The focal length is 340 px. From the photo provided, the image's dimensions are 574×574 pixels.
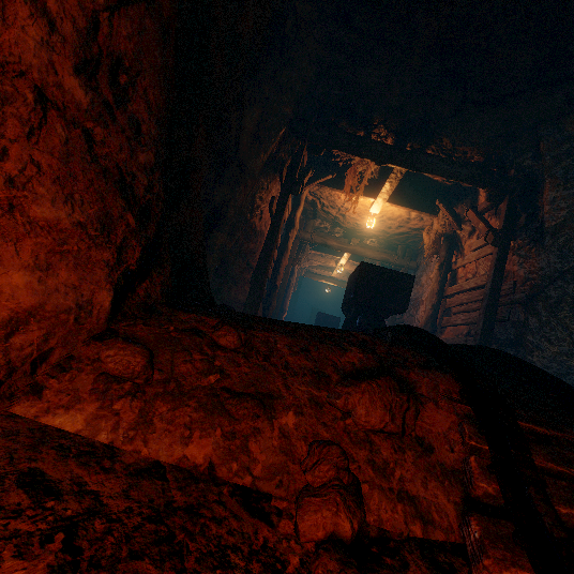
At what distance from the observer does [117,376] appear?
1499mm

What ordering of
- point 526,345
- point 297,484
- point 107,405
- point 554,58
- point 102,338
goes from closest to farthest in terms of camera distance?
point 297,484 → point 107,405 → point 102,338 → point 554,58 → point 526,345

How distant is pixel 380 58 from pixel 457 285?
5.17 m

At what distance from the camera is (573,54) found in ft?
15.0

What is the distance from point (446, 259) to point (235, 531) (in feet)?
29.6

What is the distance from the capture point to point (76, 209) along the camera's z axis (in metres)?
1.55

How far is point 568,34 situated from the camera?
168 inches

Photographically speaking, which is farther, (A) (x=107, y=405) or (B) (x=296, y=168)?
(B) (x=296, y=168)

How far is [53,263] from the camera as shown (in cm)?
149

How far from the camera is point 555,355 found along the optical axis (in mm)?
5325

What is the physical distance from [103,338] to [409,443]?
4.87 ft

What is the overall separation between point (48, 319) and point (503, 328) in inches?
300

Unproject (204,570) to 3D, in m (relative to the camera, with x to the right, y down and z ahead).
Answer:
(-0.25, 0.85, 1.00)

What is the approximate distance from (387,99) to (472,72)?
1.40m

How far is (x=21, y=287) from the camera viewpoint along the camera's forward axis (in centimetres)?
142

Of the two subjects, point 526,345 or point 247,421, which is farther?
point 526,345

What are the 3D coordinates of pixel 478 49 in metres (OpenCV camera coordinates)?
(2.61, -3.23, 4.76)

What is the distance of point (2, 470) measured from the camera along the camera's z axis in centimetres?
116

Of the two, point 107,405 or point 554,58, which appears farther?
point 554,58

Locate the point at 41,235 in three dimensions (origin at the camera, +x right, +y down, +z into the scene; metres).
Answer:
(-1.02, -0.21, 1.45)

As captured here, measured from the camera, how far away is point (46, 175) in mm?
1444

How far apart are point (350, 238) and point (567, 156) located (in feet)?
28.2

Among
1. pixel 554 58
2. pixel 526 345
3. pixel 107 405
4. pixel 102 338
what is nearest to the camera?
pixel 107 405
